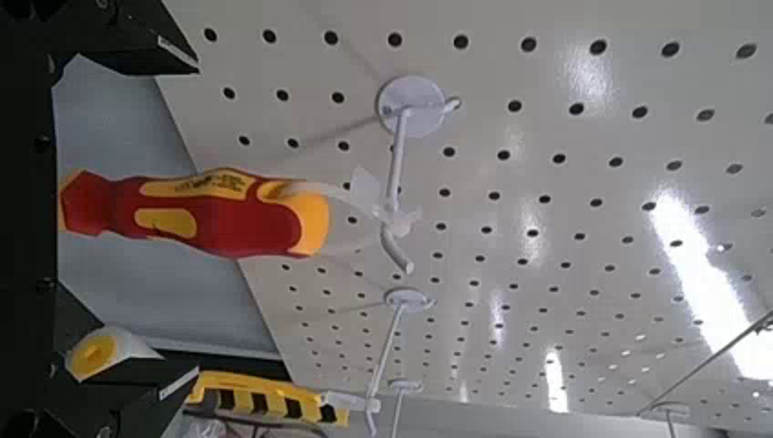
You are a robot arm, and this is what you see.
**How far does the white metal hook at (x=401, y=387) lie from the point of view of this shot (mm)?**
449 mm

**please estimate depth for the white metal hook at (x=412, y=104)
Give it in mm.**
194 mm

